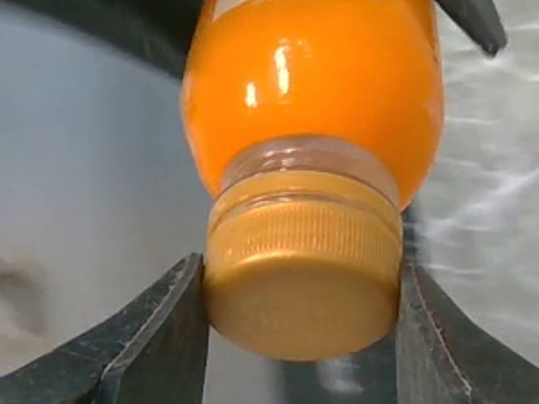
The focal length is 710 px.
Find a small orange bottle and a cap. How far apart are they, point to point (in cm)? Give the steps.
Small orange bottle: at (315, 96), depth ≈ 14.2 cm
Cap: at (302, 257), depth ≈ 12.4 cm
Difference in the image plane ≈ 3.1 cm
Depth difference = 14.2 - 12.4 = 1.8 cm
Straight-line distance = √(difference in the image plane² + depth difference²) = √(3.1² + 1.8²) = 3.6 cm
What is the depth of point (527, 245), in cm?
37.2
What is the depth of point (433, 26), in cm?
17.3
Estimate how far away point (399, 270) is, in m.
0.135
